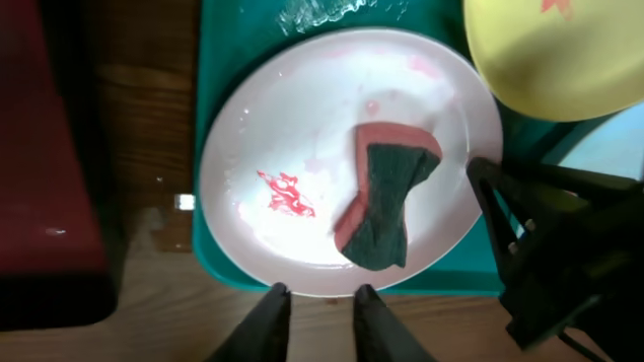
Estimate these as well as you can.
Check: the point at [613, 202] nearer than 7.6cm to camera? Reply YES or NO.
NO.
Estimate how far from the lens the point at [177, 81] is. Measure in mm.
It's 176mm away.
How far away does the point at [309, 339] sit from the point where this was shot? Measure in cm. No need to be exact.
It's roughly 31cm from the lens.
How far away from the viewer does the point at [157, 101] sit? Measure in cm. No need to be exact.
Looks like 18cm.
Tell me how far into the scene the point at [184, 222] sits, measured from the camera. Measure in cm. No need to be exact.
Roughly 22cm.
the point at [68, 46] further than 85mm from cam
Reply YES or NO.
YES.
